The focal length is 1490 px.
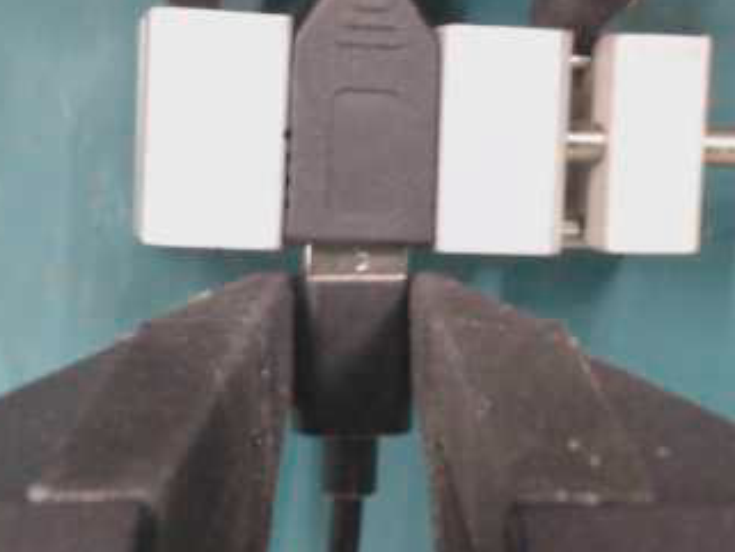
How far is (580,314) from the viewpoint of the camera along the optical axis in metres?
0.178

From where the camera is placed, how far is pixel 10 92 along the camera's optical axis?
0.517ft

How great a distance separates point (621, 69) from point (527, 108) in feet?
0.047

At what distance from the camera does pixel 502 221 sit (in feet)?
0.488

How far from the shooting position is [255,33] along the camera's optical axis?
139mm

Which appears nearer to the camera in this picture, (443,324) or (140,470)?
(140,470)

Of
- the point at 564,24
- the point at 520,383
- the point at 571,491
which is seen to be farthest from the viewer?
the point at 564,24

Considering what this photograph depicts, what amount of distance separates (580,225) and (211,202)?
0.149 ft

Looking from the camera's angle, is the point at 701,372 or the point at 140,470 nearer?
the point at 140,470

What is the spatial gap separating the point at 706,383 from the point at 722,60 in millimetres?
39

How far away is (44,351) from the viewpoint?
160mm

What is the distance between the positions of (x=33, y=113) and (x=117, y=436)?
0.074 meters

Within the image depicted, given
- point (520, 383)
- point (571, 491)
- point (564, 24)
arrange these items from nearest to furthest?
point (571, 491) → point (520, 383) → point (564, 24)

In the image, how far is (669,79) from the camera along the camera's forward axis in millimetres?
153

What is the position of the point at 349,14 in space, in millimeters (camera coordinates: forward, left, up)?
(159, 2, 28)

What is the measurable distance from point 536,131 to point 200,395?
2.16 inches

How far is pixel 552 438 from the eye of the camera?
3.73 inches

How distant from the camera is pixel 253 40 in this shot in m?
0.139

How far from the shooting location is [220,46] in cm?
13.5

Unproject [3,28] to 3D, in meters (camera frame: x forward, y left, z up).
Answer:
(0.157, 0.038, 0.026)

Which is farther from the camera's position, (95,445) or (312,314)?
(312,314)

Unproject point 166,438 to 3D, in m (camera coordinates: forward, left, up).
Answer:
(0.093, 0.013, -0.010)

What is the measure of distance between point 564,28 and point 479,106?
0.042 ft
